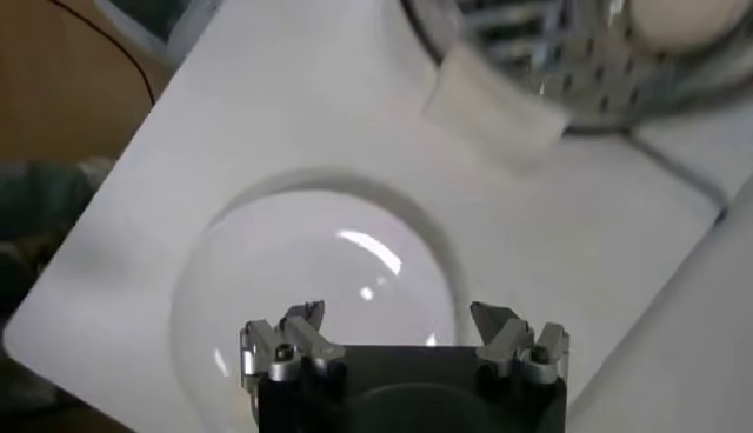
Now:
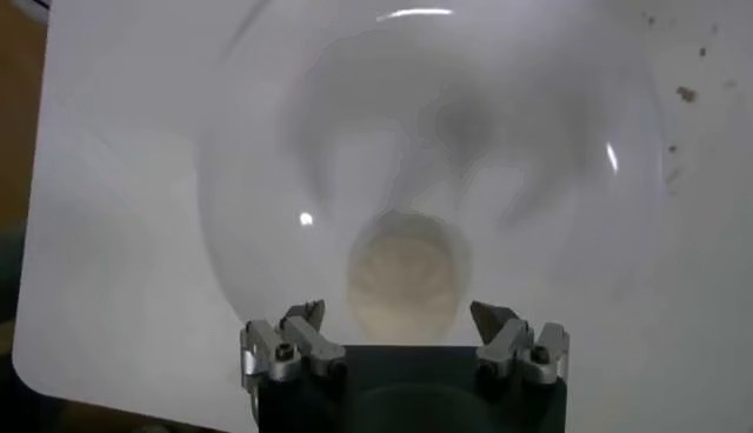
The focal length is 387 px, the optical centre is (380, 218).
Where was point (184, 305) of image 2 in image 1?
[136, 336]
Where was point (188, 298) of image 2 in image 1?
[141, 332]
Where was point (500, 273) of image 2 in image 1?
hidden
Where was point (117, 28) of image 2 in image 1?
[169, 160]
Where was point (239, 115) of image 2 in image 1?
[221, 243]
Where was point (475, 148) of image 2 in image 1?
[355, 310]
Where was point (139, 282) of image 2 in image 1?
[113, 311]
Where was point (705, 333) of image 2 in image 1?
out of view
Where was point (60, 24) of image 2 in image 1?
[136, 145]
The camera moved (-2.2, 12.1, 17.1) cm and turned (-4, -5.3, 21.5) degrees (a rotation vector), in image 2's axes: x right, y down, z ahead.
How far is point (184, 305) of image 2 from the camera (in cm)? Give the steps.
Match in image 1: (136, 336)
Lens distortion: small
Without the rotation = (136, 336) rotated by (4, 5.3, -21.5) degrees = (238, 372)
Parallax in y = 372 − 305 = 67 px
Pixels from centre = 372 − 218 = 154 px
Depth = (focal length × move down − pixels from centre × move ahead) ÷ parallax = (387 × 12.1 − 154 × 17.1) ÷ 67 = (4682.7 − 2633.4) ÷ 67 = 2049.3 ÷ 67 = 30.6 cm
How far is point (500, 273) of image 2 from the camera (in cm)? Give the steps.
Match in image 1: hidden, so can't triangulate
Depth ≈ 29.3 cm
